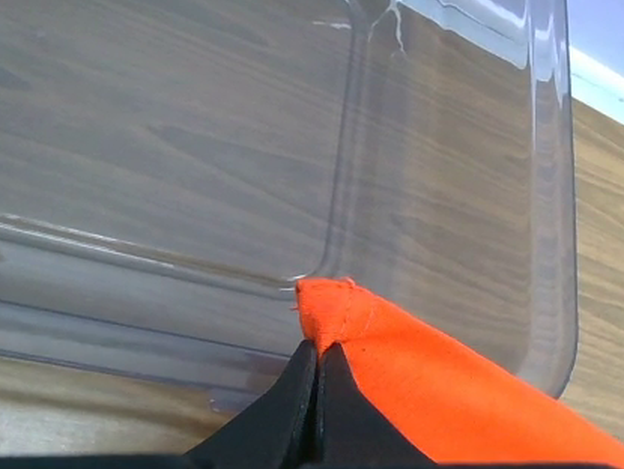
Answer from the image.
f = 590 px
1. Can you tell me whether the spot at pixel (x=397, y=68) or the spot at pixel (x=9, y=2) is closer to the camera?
the spot at pixel (x=9, y=2)
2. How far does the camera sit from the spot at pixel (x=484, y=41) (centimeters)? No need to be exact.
38 cm
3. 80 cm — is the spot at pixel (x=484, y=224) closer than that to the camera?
yes
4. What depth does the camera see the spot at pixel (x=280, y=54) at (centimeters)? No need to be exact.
32 cm
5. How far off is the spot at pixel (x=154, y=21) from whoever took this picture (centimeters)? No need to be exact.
30 cm
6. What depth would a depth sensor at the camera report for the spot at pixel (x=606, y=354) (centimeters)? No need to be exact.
32 cm
